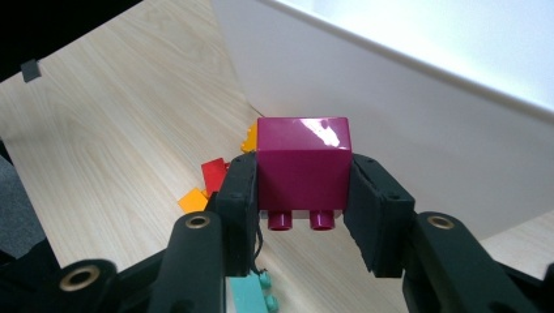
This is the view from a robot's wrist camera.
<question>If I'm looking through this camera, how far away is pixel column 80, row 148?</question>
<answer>30.6 cm</answer>
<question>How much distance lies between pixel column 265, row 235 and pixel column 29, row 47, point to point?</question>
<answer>48.2 cm</answer>
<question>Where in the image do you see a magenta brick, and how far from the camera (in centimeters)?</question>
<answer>column 301, row 171, 9.4 cm</answer>
